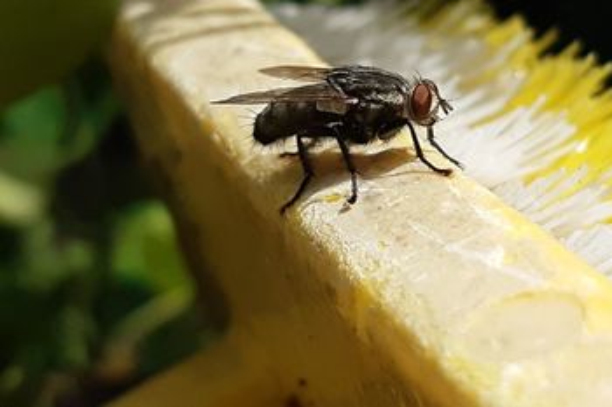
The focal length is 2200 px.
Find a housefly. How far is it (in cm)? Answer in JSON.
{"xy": [345, 112], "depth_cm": 11.6}
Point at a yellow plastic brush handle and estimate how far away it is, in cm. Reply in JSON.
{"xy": [366, 257], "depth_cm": 10.4}
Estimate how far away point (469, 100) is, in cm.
13.3
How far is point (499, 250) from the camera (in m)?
0.100
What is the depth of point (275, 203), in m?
0.113
